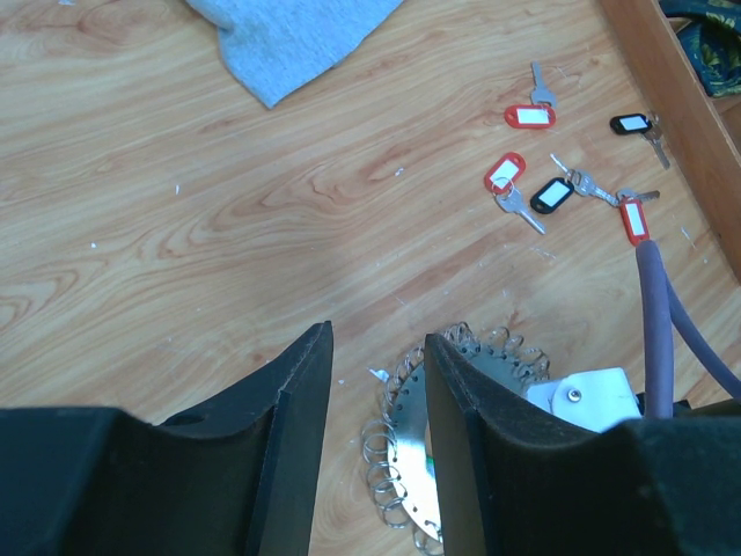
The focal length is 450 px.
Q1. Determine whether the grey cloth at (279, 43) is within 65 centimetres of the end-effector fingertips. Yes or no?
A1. Yes.

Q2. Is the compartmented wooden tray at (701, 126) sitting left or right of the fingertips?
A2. Right.

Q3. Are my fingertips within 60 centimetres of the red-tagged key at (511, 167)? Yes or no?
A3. Yes.

